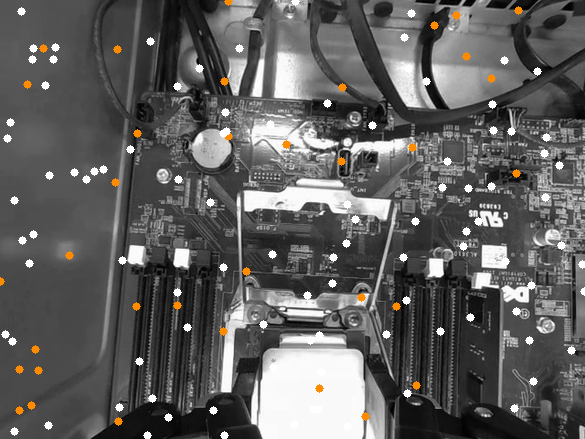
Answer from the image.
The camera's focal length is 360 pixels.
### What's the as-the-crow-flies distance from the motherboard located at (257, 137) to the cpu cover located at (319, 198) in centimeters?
6.6

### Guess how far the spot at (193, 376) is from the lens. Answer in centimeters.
17.2

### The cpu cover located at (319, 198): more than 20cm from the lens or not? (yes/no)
No.

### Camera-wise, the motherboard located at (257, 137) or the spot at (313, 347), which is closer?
spot at (313, 347)

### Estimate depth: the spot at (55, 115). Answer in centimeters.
12.4

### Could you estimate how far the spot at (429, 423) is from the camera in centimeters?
9.3

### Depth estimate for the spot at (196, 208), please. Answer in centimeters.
18.1

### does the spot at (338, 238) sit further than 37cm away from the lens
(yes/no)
No.

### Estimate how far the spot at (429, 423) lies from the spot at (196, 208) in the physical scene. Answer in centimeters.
13.5

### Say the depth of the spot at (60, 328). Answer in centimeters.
13.5

